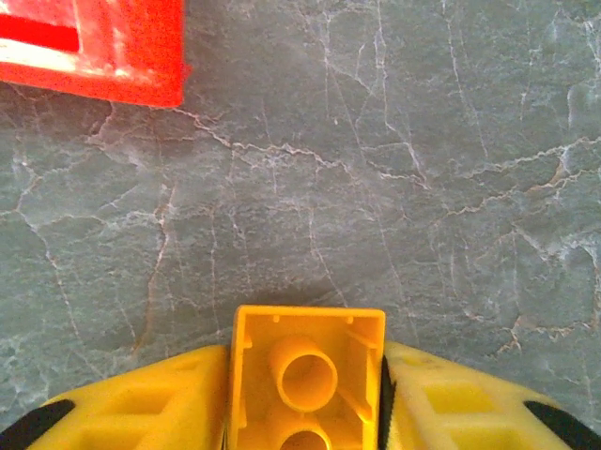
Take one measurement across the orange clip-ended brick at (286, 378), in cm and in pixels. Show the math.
True size ≈ 3.2 cm
Endpoints: (232, 377), (379, 381)
Size in the image = sqrt((379 - 232)^2 + (381 - 377)^2) = 147 px
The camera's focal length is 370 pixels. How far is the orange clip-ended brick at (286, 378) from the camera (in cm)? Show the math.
Depth = focal length * true size / size in the image = 370 * 3.2 / 147 = 8.1 cm
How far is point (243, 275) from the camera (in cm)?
9.7
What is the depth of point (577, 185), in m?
0.120
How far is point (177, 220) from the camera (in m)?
0.094
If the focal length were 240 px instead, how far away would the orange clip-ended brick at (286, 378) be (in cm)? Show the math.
Depth = focal length * true size / size in the image = 240 * 3.2 / 147 = 5.2 cm
